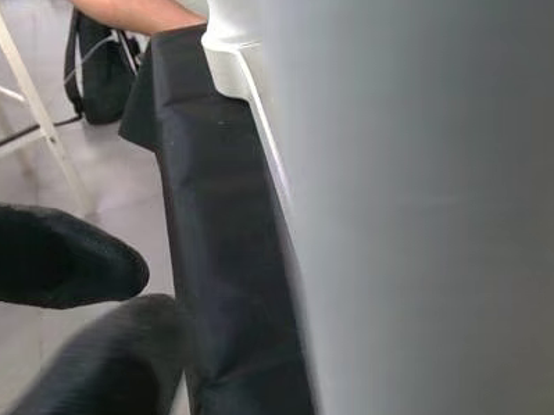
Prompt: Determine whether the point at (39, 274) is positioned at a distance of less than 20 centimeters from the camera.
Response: Yes

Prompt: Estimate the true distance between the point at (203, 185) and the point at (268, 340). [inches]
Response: Around 4.3 inches.

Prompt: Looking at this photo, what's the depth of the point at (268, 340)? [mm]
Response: 198 millimeters or so.

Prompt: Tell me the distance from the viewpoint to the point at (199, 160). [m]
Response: That's 0.302 meters.

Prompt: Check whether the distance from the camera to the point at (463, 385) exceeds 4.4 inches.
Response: No

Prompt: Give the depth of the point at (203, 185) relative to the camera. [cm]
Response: About 28.3 centimeters from the camera.

